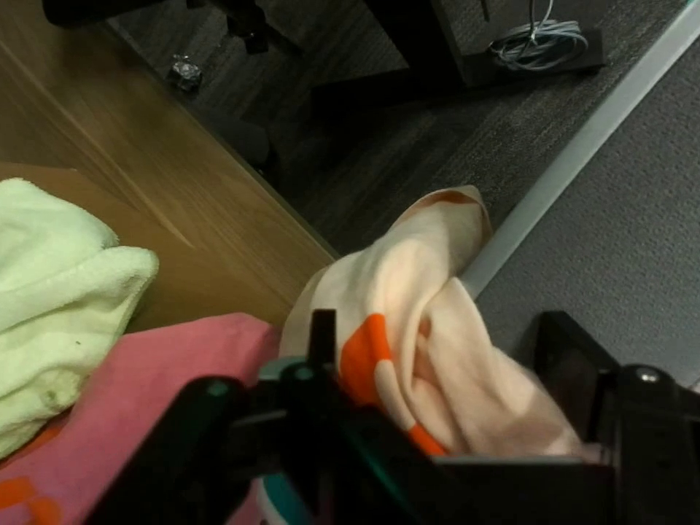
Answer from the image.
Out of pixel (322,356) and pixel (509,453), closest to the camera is pixel (322,356).
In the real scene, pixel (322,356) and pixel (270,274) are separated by 0.447 m, point to point.
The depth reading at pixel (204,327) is 0.319 m.
